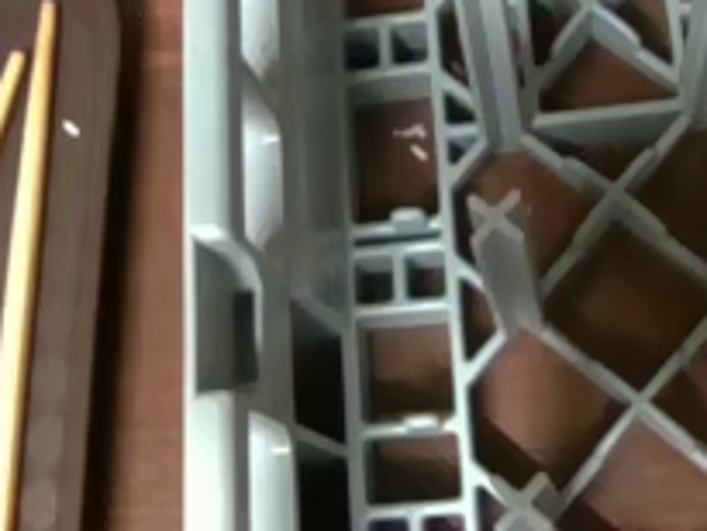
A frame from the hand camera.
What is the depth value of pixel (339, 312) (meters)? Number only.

0.282

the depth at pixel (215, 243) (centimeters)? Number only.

21.5

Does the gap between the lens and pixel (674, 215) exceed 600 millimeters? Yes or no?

no

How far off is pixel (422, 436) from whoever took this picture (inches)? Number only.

11.2

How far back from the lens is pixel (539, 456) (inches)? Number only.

11.3

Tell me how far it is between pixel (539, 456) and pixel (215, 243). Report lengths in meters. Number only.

0.116

